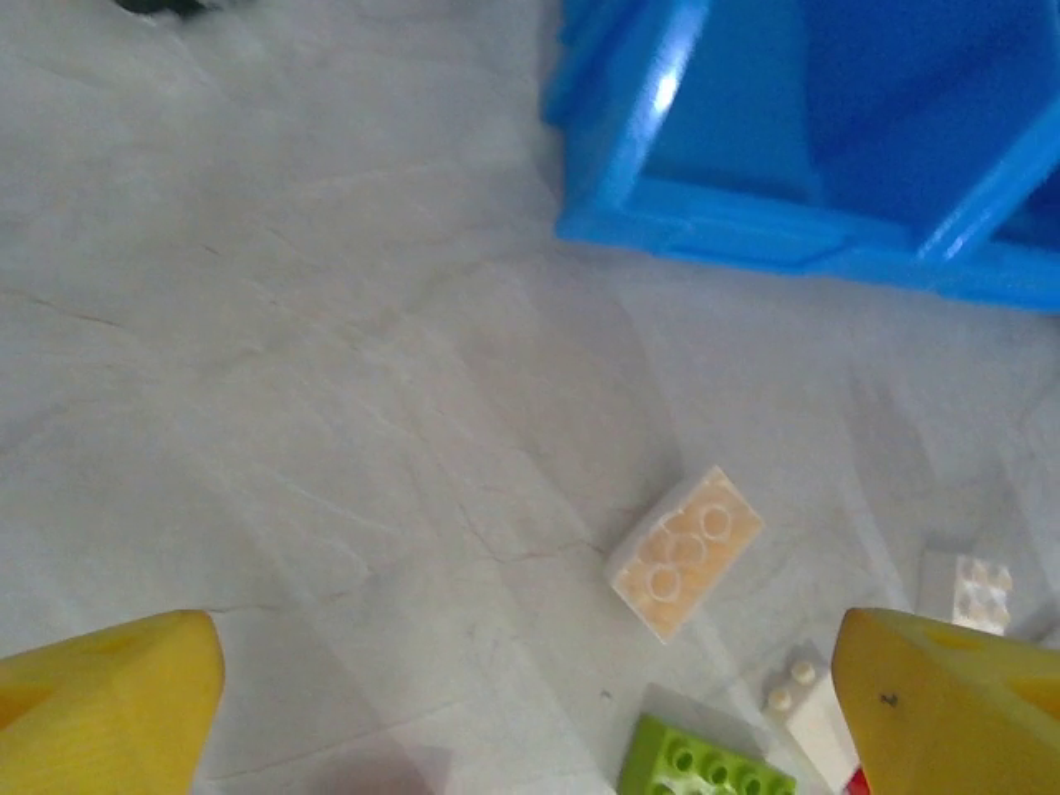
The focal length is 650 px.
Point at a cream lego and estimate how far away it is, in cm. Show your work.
Position in the image: (684, 550)
Opposite edges: (630, 607), (739, 492)
Apparent size = sqrt((739 - 630)^2 + (607 - 492)^2) = 158 px
Physical size ≈ 6.3 cm
Distance = focal length * physical size / apparent size = 650 * 6.3 / 158 = 25.9 cm
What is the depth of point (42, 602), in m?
0.20
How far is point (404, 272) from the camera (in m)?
0.25
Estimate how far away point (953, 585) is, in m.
0.29
